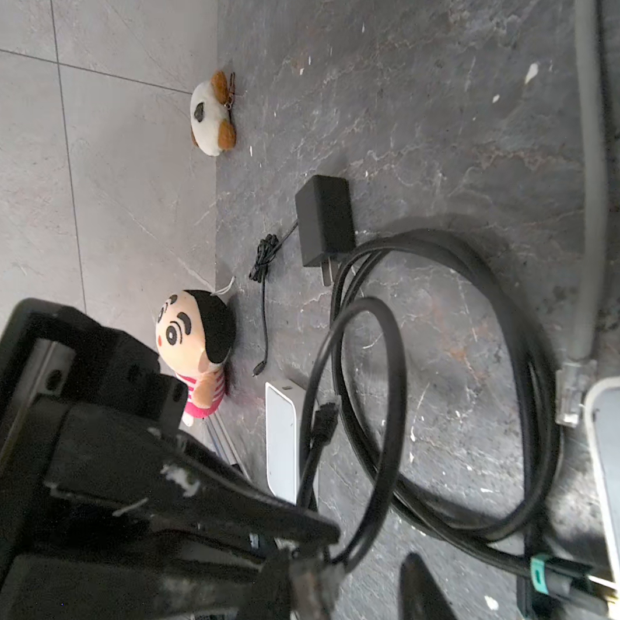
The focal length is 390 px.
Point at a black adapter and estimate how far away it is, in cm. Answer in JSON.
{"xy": [327, 238], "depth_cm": 25.3}
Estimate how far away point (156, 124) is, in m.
0.565
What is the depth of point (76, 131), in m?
0.525
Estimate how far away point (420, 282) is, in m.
0.213
